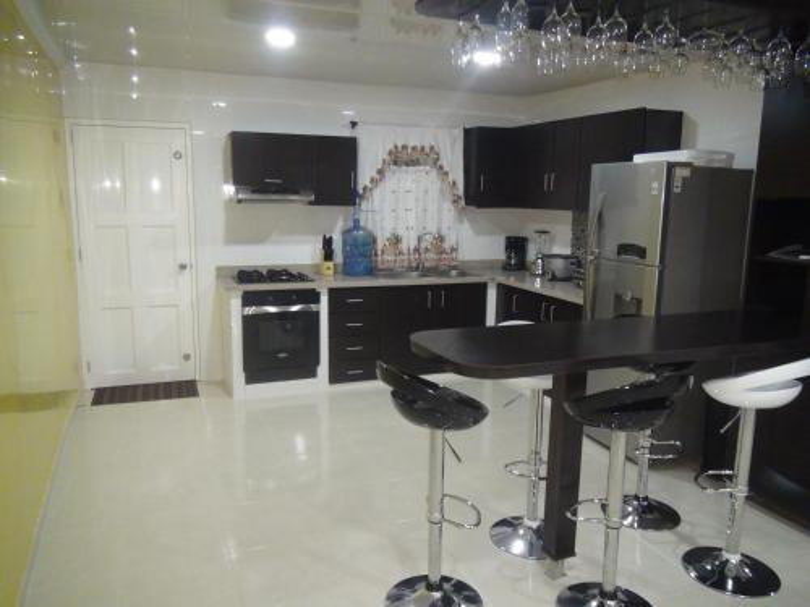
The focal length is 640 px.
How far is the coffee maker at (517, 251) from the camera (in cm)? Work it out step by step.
Edges: (515, 235), (515, 270)
Real size ≈ 33.1 cm
Size in pixels = 270 - 235 = 35 px
Distance from the camera = focal length * real size / size in pixels = 640 * 33.1 / 35 = 605.3 cm
